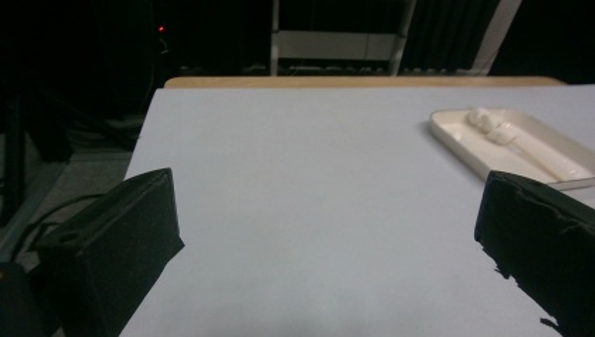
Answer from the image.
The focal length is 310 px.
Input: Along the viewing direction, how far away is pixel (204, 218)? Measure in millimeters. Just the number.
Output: 242
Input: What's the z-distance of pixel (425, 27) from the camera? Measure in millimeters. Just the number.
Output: 2224
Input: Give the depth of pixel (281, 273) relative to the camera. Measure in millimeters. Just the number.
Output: 208
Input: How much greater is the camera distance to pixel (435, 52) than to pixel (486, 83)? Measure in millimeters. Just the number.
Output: 1778
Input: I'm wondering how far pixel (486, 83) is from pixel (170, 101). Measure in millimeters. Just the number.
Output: 578
